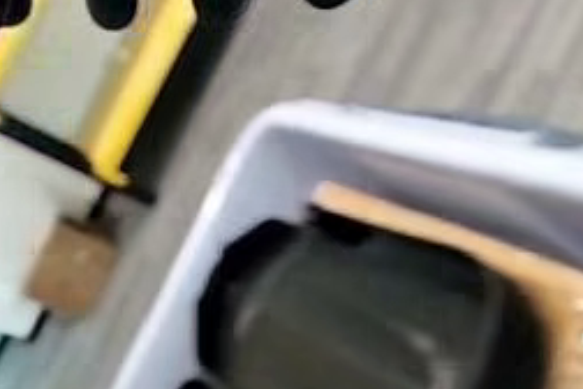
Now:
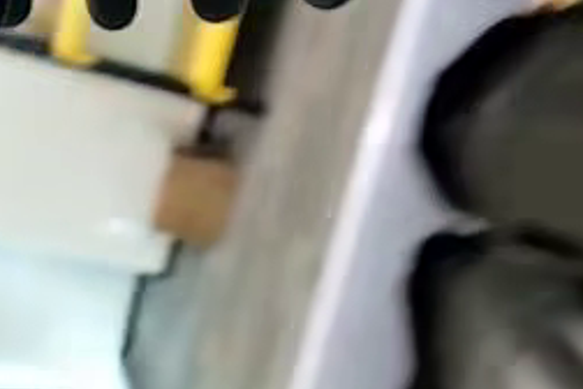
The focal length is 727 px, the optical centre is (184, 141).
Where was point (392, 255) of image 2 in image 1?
[161, 388]
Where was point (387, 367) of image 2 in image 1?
out of view
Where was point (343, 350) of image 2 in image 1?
out of view
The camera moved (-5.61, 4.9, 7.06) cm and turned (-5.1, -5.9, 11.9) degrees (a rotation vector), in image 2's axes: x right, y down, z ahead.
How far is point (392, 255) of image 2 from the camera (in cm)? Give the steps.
In image 1: (161, 388)
Lens distortion: small
Without the rotation = (161, 388) rotated by (5.1, 5.9, -11.9) degrees = (279, 311)
Shift in x = 279 - 392 = -113 px
Pixels from centre = 279 - 184 = 95 px
Depth = (focal length * move right - pixels from centre * move ahead) / shift = (727 * (-5.61) - 95 * 7.06) / (-113) = (-4078.47 - 670.7) / (-113) = -4749.17 / (-113) = 42.0 cm
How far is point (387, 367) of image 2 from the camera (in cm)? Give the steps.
In image 1: out of view, so can't triangulate
Depth by eye ~ 43.3 cm
